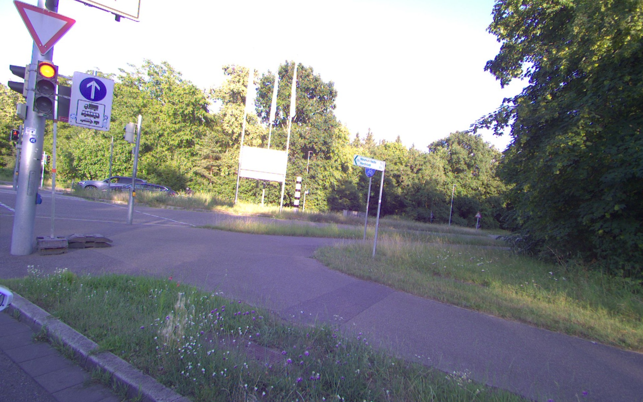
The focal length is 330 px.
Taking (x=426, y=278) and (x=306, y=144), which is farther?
(x=306, y=144)

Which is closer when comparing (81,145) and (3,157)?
(81,145)

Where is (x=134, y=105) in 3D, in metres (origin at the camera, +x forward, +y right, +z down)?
(50.50, -28.75, -15.41)

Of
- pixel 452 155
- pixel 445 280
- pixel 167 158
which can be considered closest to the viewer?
pixel 445 280

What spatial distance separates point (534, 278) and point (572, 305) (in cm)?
202

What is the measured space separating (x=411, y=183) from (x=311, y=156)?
21316 millimetres

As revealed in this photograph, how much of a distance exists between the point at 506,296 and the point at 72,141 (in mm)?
45808

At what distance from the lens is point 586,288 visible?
263 inches

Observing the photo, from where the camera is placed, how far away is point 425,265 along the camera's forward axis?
26.9 feet

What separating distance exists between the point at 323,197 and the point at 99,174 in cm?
2828

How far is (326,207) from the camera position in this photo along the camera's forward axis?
5083 centimetres

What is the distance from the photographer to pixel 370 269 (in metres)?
7.36

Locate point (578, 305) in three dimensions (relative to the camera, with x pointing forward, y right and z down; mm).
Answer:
(6024, 4667, 1676)

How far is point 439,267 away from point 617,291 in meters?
3.61

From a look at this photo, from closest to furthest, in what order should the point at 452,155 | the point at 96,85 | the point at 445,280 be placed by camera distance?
1. the point at 96,85
2. the point at 445,280
3. the point at 452,155

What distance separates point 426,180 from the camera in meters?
62.2

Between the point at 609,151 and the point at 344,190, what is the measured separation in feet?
151

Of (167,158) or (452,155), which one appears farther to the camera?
(452,155)

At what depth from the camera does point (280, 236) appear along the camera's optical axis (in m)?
12.9

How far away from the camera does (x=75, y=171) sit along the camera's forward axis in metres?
38.6

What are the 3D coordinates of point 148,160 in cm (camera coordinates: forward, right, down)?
(3830, -2019, -545)

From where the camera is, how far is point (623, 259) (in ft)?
26.2

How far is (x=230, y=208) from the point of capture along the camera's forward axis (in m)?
22.1
